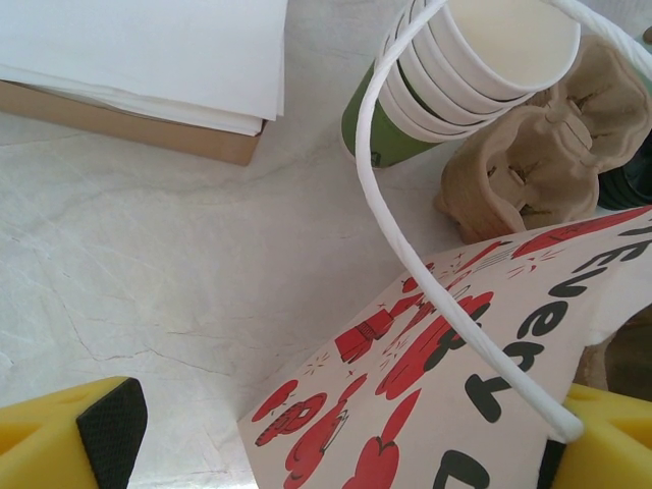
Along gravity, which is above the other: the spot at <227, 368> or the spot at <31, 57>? spot at <31, 57>
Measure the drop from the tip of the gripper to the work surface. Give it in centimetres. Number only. 22.0
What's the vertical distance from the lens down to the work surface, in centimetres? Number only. 31.2
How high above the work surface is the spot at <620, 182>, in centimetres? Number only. 5.0
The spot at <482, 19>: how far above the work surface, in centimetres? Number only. 15.3
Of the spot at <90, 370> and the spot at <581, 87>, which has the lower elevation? spot at <90, 370>
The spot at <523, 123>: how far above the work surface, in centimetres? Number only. 8.1
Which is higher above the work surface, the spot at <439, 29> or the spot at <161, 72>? spot at <439, 29>
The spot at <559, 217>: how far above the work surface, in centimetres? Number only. 8.0
